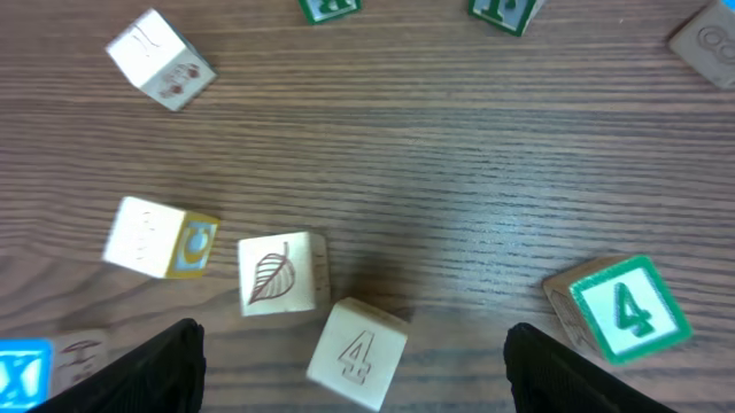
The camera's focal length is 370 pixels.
**Question:** From the fingertips, how far forward (along the gripper axis) is the pale cube at (284, 262)?
**Answer:** approx. 2.0 inches

**Question:** gripper has to go right for the pale cube at (284, 262)? (yes/no)
**Answer:** no

**Question:** Is the letter cube at (162, 235) to the gripper's left or to its right?
**Answer:** left

**Question:** At what distance from the camera does the letter cube at (162, 235) appear?
**Answer:** approx. 6.1 inches

